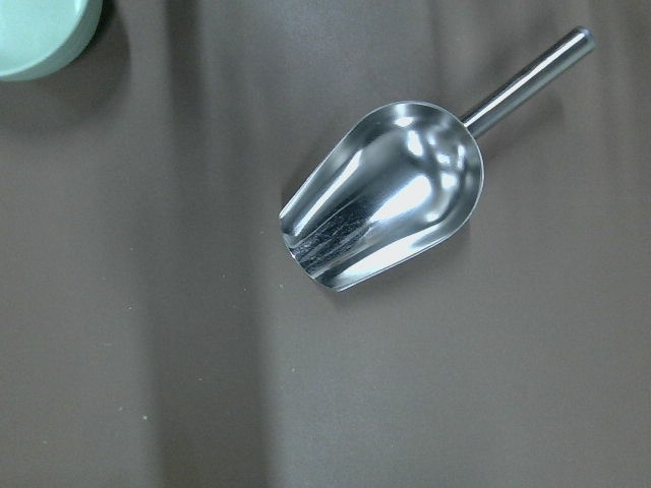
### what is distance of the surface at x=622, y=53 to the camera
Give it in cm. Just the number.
34.5

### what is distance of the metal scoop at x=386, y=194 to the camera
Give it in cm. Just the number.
32.9

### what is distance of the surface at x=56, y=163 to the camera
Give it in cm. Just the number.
35.3

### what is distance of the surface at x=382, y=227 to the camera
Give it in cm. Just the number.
33.1

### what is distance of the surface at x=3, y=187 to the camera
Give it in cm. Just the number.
35.4

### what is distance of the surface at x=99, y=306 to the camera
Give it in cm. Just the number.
35.4

